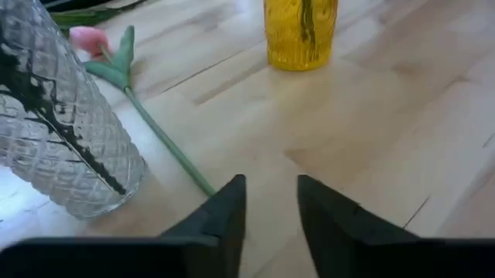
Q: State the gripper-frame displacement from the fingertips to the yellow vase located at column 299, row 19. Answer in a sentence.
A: Reaching the yellow vase located at column 299, row 19 means the fingers travel 30 millimetres to the right, 79 millimetres up and 126 millimetres forward.
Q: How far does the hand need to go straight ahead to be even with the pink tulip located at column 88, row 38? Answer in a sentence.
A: Along where the gripper points, the separation between its tips and the pink tulip located at column 88, row 38 is 219 millimetres.
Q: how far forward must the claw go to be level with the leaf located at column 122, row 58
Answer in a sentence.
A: In the pointing direction, the distance still to close between the jaws and the leaf located at column 122, row 58 is 183 millimetres.
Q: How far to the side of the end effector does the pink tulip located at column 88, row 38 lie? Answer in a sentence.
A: The lateral move that lines the hand up with the pink tulip located at column 88, row 38 is 201 millimetres to the left.
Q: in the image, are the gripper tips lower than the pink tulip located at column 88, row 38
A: Yes.
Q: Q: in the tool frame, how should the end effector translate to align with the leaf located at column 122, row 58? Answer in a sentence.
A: For the TCP to aim directly at the leaf located at column 122, row 58, the required in-plane correction is 147 millimetres to the left and 48 millimetres up.
